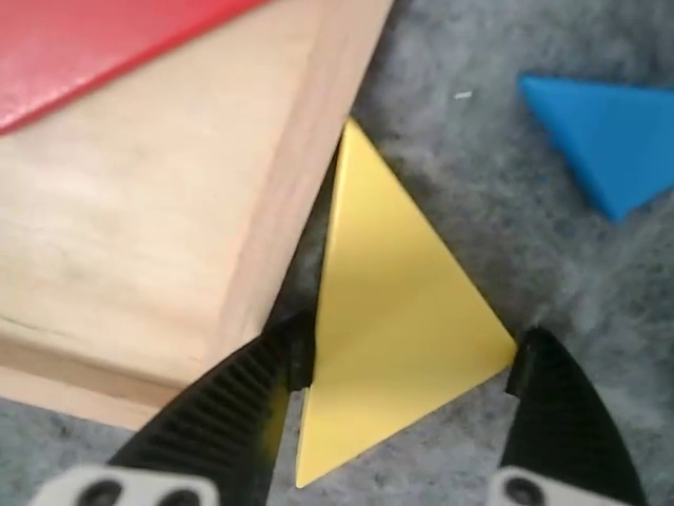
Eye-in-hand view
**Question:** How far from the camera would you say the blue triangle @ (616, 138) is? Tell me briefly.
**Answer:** About 8.8 cm from the camera.

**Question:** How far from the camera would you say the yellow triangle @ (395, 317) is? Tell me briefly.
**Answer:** About 10.8 cm from the camera.

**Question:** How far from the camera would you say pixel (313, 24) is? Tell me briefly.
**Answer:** About 8.7 cm from the camera.

